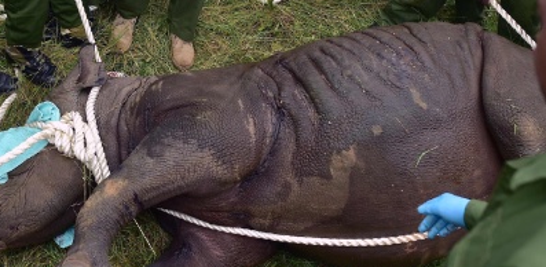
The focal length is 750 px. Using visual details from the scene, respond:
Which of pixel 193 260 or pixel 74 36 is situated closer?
pixel 193 260

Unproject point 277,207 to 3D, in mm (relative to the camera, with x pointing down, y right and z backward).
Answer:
(330, 18, -3380)

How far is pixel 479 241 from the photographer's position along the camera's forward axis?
159 centimetres

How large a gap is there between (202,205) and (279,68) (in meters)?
0.76

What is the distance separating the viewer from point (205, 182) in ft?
10.7

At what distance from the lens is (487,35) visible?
3704 mm

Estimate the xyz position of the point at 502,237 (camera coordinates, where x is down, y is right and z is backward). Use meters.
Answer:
(0.21, 0.45, -1.52)

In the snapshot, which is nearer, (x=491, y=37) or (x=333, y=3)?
(x=491, y=37)

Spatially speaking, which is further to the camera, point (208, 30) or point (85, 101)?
point (208, 30)

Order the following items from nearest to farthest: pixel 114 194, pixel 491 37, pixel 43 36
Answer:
pixel 114 194 → pixel 491 37 → pixel 43 36

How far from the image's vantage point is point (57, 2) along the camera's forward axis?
14.6ft

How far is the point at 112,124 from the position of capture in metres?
3.63

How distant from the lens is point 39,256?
3.57m

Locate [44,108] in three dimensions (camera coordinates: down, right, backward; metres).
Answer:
(-0.12, -1.11, -3.59)

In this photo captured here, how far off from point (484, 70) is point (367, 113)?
621mm

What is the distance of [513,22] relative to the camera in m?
4.23

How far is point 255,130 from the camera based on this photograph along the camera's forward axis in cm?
335

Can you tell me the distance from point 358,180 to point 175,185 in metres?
0.80

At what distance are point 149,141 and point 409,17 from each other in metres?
2.35

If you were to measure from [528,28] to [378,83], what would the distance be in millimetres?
1757

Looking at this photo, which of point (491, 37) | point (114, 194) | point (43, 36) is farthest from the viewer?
point (43, 36)

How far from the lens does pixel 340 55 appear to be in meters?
3.54

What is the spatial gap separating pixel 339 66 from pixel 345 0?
1.84 metres
